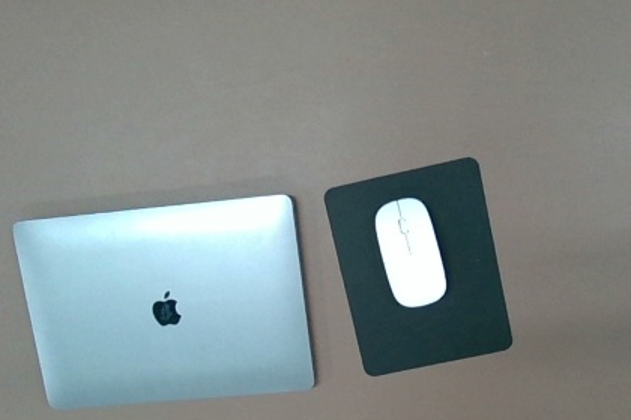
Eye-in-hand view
In a horizontally flipped copy of this photo, which side would the silver laptop near x=160, y=303 be on compared with the mouse near x=403, y=224, right or left?
right
Would making a life-size cutout of the silver laptop near x=160, y=303 as large as the mouse near x=403, y=224 really is require scaling it up?
no
Holding which one near the lens would still let the robot see more of the scene, the mouse near x=403, y=224 or the silver laptop near x=160, y=303?
the mouse
Should a rope on the silver laptop near x=160, y=303 be pulled leftwards to centre it in the frame?
no
